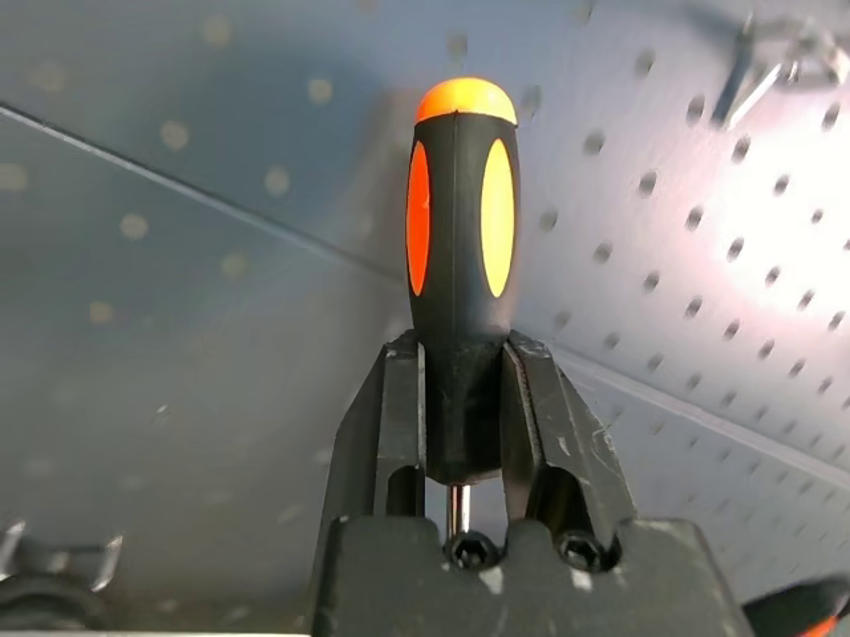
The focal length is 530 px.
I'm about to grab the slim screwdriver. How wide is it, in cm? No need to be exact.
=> 2 cm
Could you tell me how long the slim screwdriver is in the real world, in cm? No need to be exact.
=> 8 cm
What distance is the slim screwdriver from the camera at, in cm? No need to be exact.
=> 11 cm
